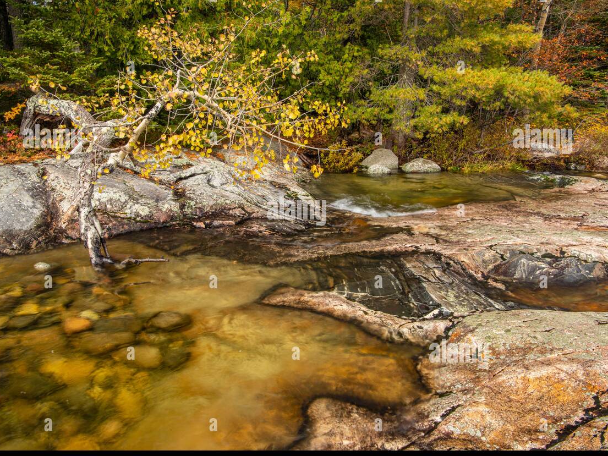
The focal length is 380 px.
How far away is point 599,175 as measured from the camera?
15.3 meters

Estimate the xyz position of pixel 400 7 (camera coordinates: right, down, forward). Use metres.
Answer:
(3.56, -8.15, 14.47)

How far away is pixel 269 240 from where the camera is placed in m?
8.36

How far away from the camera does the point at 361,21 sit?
14451 millimetres

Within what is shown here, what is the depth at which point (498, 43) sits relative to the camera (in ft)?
44.4

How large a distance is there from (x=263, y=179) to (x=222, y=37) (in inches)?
194

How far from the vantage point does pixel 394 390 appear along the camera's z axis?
403 cm

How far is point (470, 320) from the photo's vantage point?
5127mm

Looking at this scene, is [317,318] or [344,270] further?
[344,270]

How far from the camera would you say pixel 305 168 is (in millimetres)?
14841

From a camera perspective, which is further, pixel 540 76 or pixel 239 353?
pixel 540 76

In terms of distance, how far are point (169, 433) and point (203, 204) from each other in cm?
680

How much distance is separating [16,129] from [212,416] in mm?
11188

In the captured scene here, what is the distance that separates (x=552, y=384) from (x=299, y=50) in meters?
14.6

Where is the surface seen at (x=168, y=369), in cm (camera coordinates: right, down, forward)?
(-154, 162, 430)

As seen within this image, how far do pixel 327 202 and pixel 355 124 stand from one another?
8.54m

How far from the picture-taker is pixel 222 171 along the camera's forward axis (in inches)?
428

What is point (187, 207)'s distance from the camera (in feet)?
31.3

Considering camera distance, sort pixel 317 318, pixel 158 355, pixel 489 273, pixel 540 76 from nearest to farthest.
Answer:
pixel 158 355 → pixel 317 318 → pixel 489 273 → pixel 540 76

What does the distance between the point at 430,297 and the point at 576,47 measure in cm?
2546

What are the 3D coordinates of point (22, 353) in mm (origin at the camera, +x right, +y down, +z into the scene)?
(-3369, 1511, 4491)
